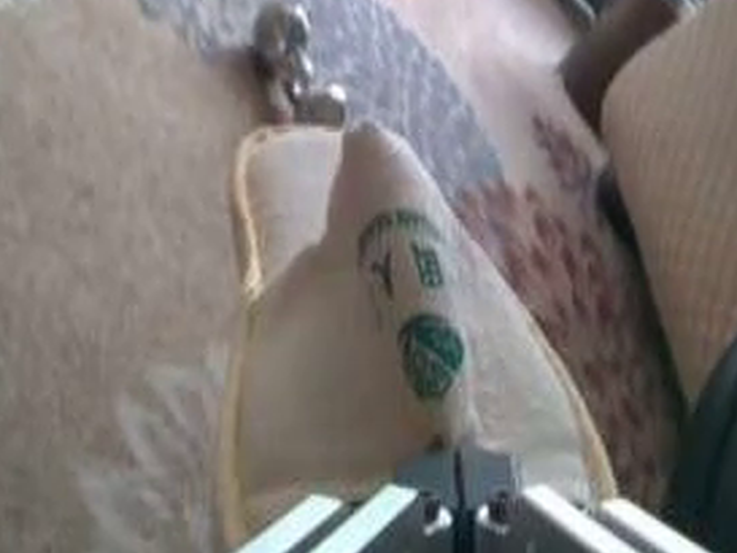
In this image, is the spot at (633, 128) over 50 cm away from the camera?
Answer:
yes
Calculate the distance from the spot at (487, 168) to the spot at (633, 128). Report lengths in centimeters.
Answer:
32.2 cm
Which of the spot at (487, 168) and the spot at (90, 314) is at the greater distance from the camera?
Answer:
the spot at (487, 168)
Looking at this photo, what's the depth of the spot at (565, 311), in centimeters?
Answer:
102.0 cm
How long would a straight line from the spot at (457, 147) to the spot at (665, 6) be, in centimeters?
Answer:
64.2 cm
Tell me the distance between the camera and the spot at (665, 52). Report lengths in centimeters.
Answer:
131.6 cm
